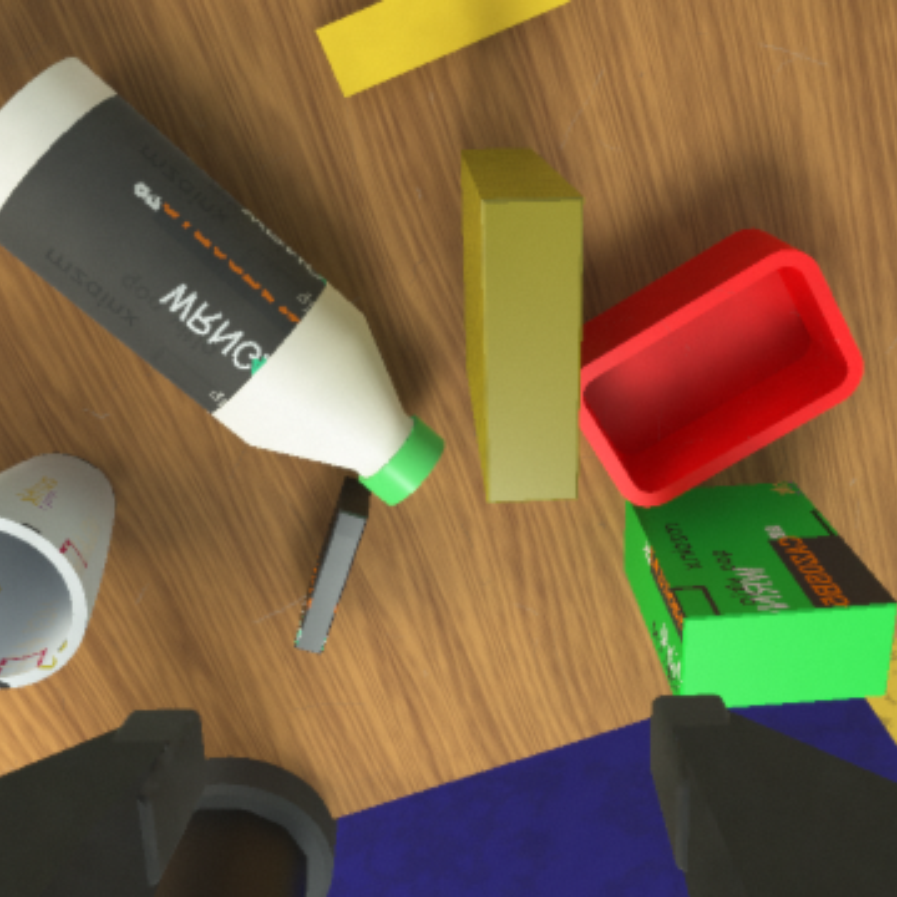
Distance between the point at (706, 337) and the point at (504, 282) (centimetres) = 14.8
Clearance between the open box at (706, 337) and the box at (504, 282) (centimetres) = 0.8
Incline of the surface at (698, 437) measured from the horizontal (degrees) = 90
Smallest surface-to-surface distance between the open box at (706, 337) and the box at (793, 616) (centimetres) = 1.2
